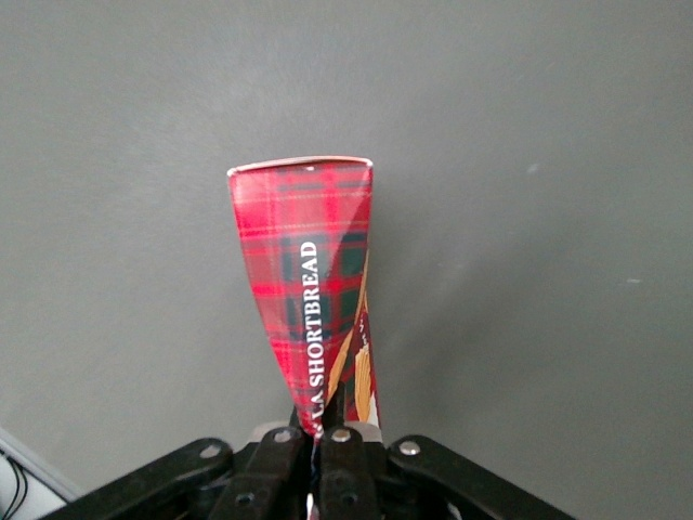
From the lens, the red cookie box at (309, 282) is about 12 cm away.
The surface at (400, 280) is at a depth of 29 cm.
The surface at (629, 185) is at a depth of 29 cm.
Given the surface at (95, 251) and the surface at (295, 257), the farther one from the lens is the surface at (95, 251).
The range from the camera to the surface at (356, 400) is 15 cm.
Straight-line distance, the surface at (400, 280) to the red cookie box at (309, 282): 18 cm.
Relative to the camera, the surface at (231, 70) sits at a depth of 26 cm.
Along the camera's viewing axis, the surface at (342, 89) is 27 cm out.
